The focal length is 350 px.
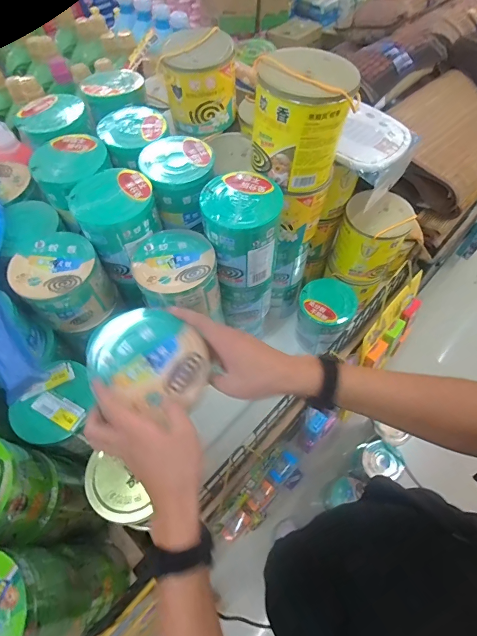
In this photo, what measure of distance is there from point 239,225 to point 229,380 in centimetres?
26.0

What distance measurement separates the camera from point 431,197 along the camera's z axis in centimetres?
95.0

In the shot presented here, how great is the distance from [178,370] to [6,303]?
12.33 inches

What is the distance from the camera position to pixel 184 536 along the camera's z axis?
0.323 metres

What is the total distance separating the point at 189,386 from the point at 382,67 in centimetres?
106.8

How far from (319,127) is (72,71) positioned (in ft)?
3.655

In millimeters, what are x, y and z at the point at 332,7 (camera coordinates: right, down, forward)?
(380, -1261, 1402)

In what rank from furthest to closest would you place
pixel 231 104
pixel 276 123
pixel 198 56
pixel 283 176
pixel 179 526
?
pixel 231 104 → pixel 198 56 → pixel 283 176 → pixel 276 123 → pixel 179 526

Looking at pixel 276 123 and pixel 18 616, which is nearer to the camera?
pixel 18 616

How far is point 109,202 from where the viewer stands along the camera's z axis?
22.08 inches

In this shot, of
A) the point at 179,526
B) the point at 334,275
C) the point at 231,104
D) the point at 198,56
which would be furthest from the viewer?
the point at 334,275

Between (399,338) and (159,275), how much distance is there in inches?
31.44

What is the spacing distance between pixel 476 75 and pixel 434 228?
53.5 centimetres

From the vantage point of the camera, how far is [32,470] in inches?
18.39

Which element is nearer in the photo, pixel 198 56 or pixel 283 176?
pixel 283 176

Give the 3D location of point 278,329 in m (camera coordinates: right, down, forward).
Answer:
(0.119, 0.034, 1.034)

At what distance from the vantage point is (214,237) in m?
0.559

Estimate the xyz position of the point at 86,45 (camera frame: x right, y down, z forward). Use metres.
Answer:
(-0.555, -0.997, 1.264)

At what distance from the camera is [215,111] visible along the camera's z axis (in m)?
0.709

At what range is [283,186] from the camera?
57.9 cm

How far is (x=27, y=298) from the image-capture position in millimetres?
524

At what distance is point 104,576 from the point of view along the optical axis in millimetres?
584
